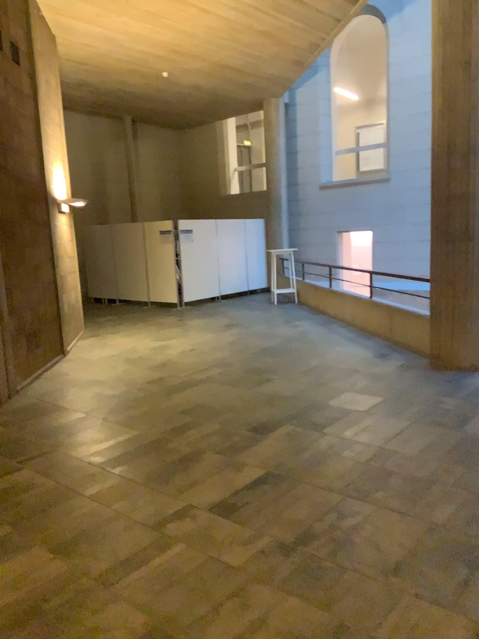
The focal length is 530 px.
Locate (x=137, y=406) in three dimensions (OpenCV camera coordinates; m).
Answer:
(-0.91, 0.85, 4.74)

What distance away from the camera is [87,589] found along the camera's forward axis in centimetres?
231

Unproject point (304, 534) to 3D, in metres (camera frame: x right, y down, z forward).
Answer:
(0.33, 1.12, 2.65)

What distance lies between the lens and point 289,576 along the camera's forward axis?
2334 millimetres

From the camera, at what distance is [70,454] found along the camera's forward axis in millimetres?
3779

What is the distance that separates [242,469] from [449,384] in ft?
8.14

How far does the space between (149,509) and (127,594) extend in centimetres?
71

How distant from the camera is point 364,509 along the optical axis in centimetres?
287

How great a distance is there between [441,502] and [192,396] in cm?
258

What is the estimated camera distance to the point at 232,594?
224 centimetres

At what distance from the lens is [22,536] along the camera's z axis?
275 centimetres

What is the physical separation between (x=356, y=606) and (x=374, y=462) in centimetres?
138

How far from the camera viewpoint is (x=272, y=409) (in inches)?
179

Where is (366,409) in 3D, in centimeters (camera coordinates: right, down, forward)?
(108, 82, 443)

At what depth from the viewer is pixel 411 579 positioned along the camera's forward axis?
2287 millimetres

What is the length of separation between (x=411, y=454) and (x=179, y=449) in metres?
1.61

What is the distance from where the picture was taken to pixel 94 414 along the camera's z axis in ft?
15.0
